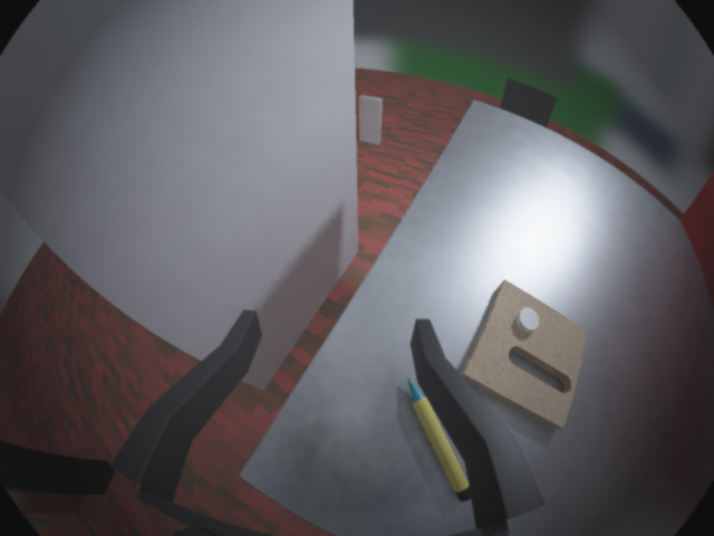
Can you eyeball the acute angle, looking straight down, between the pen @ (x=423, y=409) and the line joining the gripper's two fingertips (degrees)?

66

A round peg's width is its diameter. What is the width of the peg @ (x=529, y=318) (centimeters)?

2.0

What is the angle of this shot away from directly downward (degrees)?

34

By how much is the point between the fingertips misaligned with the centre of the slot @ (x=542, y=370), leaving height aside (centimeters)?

16.0

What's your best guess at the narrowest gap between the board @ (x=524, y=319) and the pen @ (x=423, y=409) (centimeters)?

3.1

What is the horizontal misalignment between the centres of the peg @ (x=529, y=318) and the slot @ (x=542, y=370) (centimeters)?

4.4

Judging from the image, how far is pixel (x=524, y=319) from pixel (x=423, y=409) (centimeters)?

10.7

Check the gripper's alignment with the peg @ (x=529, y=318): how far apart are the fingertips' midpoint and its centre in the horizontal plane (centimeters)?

15.3

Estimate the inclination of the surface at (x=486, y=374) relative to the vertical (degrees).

90

